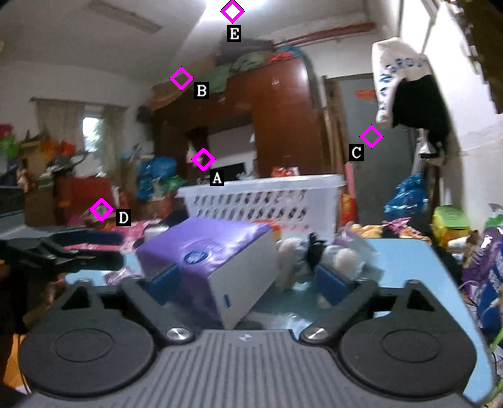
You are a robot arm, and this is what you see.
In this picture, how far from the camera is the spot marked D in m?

2.66 meters

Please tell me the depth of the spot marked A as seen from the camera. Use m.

3.62 meters

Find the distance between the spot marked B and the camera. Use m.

3.23 meters

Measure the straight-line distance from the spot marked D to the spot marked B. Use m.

2.34 meters

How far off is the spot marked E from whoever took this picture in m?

2.26 meters

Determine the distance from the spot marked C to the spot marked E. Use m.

2.43 meters

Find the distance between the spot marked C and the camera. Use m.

2.36 meters

